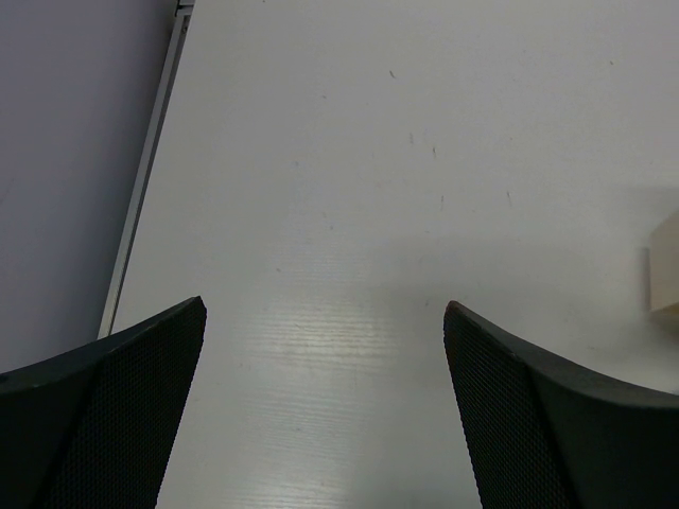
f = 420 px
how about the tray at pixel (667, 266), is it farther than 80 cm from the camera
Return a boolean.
False
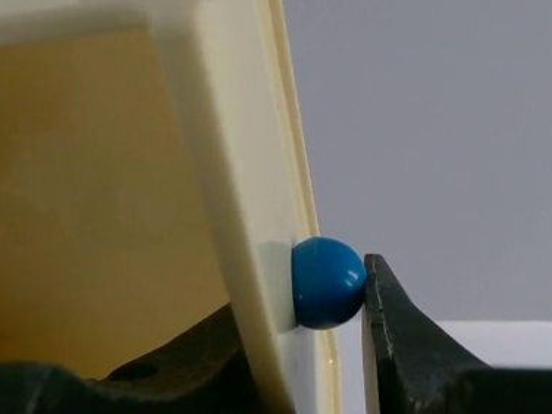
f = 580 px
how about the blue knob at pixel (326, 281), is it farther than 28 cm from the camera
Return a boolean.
False
